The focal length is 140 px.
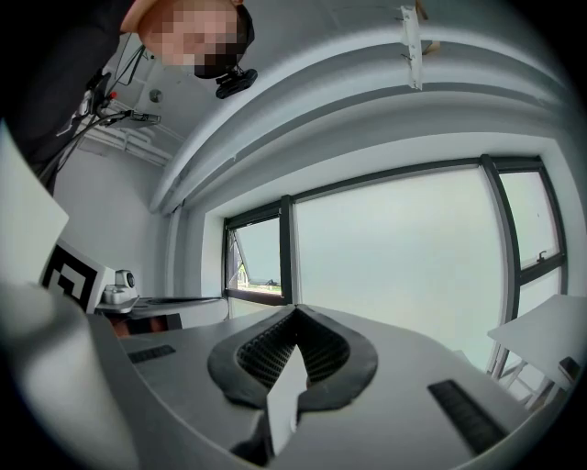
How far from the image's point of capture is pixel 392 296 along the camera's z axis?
729mm

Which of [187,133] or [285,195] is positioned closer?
[285,195]

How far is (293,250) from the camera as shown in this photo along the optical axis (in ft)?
3.50

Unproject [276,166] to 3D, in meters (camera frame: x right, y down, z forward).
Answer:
(-0.129, -0.478, 0.899)

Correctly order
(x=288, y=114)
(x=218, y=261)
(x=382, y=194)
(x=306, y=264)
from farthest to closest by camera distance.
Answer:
(x=218, y=261) → (x=306, y=264) → (x=382, y=194) → (x=288, y=114)

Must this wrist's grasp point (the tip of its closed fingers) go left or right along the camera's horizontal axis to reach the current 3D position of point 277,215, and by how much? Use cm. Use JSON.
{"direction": "left", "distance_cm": 14.6}

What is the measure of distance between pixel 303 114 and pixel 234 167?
0.70m

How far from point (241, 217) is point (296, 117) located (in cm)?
107.1

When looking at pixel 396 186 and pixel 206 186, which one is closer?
pixel 396 186

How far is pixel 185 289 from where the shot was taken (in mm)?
1443

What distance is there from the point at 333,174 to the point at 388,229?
1.678ft

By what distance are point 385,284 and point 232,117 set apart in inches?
56.98

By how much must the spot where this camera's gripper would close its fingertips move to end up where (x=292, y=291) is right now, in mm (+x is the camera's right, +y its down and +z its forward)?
(-15, 360, 876)

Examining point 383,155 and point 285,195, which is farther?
point 285,195

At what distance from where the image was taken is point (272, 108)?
0.57 m

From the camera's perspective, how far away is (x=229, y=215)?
147.6 centimetres

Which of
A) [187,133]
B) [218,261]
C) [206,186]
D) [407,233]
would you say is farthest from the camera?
[187,133]

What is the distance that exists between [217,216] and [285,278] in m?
1.08

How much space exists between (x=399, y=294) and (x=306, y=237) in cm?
76.1

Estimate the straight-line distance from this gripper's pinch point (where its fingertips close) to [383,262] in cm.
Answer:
90.1

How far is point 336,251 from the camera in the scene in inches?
37.67

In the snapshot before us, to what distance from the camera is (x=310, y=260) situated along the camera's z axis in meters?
1.04

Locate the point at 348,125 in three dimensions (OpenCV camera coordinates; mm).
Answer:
(320, -656, 668)

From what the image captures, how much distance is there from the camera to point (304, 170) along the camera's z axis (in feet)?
2.64

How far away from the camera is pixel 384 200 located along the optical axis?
83.6 cm

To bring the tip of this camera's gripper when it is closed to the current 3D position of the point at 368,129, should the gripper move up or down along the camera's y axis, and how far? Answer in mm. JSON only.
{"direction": "up", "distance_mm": 640}

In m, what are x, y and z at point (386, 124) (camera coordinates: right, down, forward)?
(0.501, -0.610, 0.557)
